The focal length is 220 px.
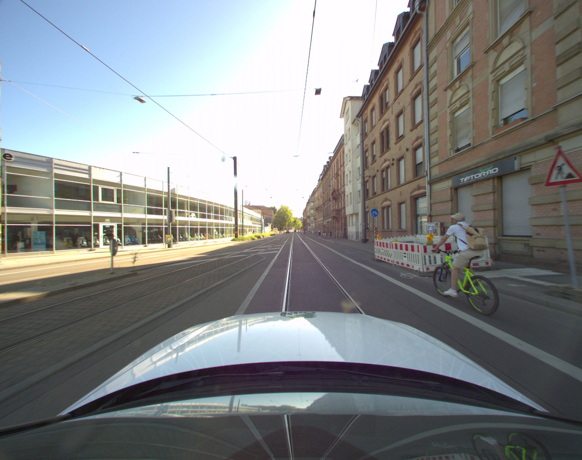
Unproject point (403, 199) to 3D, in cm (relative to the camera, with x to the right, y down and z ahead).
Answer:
(780, -208, 1564)

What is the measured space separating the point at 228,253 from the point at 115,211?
13.7 metres

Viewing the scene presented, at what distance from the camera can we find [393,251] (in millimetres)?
9348

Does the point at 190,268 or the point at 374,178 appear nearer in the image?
the point at 190,268

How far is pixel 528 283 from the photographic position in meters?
5.28

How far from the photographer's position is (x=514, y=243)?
797cm

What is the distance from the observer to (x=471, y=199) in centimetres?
1010

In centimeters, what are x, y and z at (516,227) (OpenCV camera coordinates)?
(818, -5, 805)

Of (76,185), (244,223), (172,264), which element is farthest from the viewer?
(244,223)

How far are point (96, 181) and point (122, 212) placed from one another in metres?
3.31

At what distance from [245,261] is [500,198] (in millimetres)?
10908

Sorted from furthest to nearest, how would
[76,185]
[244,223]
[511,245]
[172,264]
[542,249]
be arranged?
1. [244,223]
2. [76,185]
3. [172,264]
4. [511,245]
5. [542,249]

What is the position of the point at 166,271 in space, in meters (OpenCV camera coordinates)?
(-4.79, 1.58, 8.09)

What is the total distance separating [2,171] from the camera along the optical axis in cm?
1423

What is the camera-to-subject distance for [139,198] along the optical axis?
74.3 ft

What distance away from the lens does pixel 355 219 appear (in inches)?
1105

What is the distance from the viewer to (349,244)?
20.2 m

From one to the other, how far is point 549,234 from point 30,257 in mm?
25506

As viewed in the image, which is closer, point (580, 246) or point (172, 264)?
point (580, 246)

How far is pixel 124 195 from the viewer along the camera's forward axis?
892 inches

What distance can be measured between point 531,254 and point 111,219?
29.0m

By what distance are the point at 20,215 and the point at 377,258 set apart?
2480 cm

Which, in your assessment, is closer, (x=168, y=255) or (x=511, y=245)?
(x=511, y=245)
